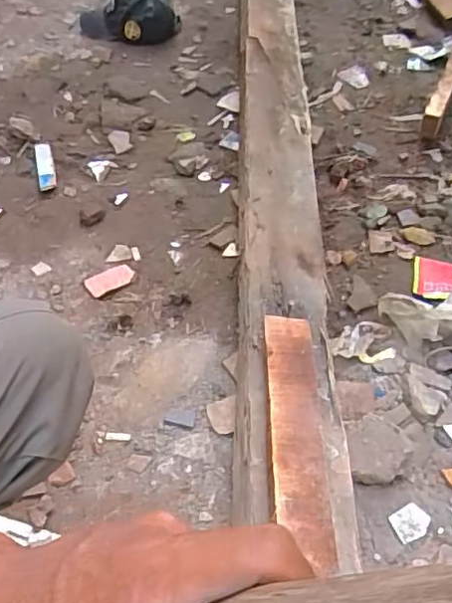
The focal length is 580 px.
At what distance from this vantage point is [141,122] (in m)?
1.294

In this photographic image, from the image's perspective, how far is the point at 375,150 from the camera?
118.4 centimetres

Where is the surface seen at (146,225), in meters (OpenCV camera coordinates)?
(-0.141, -0.137, 1.053)

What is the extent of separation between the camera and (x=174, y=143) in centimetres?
125.2

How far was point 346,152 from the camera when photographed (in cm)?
117.7

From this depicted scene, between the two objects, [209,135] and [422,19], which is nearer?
[209,135]

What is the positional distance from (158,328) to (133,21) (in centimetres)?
99.8

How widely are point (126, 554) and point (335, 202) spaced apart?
3.150 feet

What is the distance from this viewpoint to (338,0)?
168.5 centimetres

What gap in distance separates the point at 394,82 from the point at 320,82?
0.174m

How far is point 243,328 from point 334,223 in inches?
14.55

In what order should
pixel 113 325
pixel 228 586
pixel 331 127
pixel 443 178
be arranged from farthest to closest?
1. pixel 331 127
2. pixel 443 178
3. pixel 113 325
4. pixel 228 586

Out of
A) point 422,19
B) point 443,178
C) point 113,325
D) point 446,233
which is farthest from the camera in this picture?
point 422,19

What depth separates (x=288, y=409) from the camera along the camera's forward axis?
62.6 cm

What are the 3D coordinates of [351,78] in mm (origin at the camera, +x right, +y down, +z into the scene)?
(299, -529, 1382)

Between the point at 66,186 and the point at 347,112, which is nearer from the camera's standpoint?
the point at 66,186

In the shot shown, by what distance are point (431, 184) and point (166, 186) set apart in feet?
1.662

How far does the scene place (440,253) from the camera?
0.970 metres

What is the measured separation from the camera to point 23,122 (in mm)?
1294

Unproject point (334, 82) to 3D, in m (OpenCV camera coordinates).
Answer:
(0.258, -0.522, 1.390)

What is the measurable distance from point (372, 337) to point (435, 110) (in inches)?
21.96

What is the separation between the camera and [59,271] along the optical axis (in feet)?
3.182
